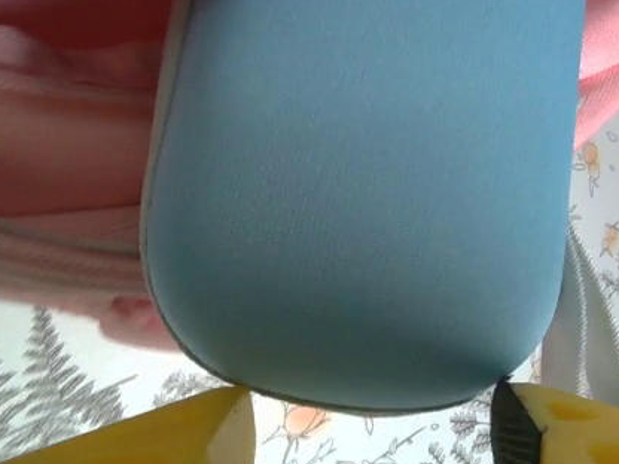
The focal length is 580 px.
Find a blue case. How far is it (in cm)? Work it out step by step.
Position in the image: (362, 139)
Edges: (157, 119), (572, 153)
Apparent size = √((572 − 157)² + (153 − 119)²) = 416 px
Physical size ≈ 6.7 cm
Depth = focal length × physical size / apparent size = 580 × 6.7 / 416 = 9.3 cm
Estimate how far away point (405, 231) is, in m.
0.087
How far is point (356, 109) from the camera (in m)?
0.086
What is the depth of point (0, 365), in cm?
15.0
